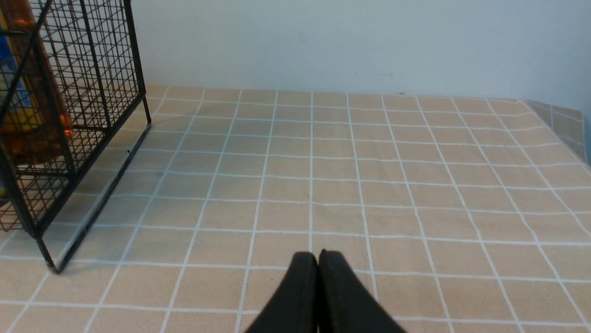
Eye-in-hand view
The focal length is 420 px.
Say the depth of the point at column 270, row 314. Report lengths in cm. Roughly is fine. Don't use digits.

eight centimetres

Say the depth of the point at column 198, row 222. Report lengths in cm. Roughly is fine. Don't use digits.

thirty-seven centimetres

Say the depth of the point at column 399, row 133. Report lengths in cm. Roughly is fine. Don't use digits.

fifty-one centimetres

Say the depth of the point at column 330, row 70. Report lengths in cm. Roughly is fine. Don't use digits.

fifty-eight centimetres

